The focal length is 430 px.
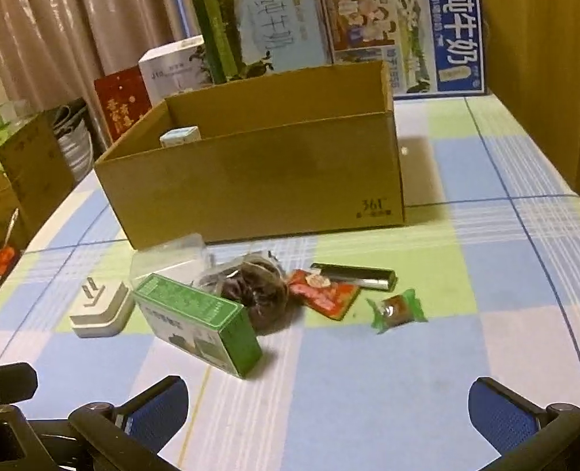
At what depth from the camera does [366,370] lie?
30.9cm

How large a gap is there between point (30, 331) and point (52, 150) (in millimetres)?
1247

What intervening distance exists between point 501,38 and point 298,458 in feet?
2.78

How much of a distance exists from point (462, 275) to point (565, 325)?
0.355ft

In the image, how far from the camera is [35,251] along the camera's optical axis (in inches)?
24.25

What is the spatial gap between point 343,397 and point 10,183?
4.311 ft

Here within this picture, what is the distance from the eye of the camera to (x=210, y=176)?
1.463 feet

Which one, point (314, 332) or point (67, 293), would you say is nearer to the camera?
point (314, 332)

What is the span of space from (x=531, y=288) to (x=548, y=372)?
9.3cm

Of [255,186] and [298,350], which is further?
[255,186]

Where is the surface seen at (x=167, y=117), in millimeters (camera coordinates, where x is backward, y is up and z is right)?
(-618, 180, -187)

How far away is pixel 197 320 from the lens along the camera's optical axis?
12.38 inches

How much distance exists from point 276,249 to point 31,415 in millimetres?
314

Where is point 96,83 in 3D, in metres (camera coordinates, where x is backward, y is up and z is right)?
(-0.758, 0.307, -0.386)

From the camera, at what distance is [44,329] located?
0.44 metres

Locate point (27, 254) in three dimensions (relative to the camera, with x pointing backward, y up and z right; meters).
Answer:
(-0.617, -0.021, -0.437)

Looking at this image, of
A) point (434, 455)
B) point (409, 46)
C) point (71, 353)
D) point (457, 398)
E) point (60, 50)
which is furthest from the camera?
point (60, 50)

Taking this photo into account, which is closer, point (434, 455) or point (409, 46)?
point (434, 455)

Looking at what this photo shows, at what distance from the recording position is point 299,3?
0.65 metres

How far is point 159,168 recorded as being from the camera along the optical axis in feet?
1.48

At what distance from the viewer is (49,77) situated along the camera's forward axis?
5.697 ft

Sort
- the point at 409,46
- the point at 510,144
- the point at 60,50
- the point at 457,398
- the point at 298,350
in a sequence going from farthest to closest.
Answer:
the point at 60,50
the point at 409,46
the point at 510,144
the point at 298,350
the point at 457,398

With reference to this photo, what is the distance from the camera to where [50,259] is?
22.78 inches
